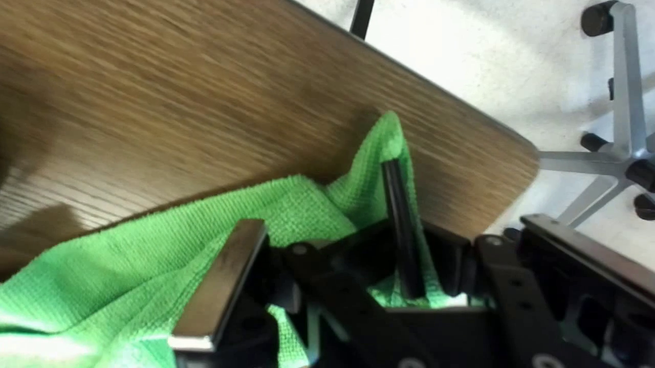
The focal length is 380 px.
Any table in view? Yes or no?
yes
nearer the camera? point (60,245) or point (251,224)
Tell me briefly.
Of point (60,245) and point (251,224), the shallower in depth is point (251,224).
